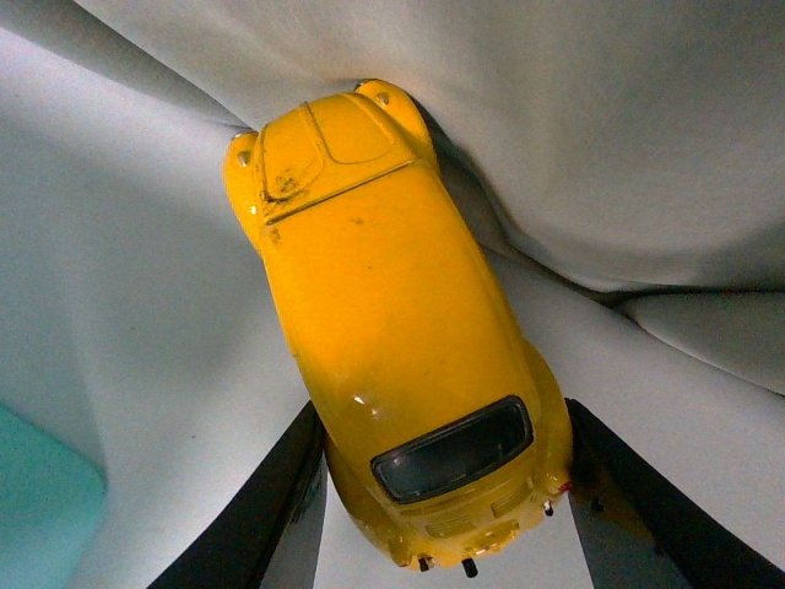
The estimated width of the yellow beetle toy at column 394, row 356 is 34 mm.
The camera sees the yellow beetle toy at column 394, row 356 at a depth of 73 mm.
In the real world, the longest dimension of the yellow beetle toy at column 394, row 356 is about 83 mm.
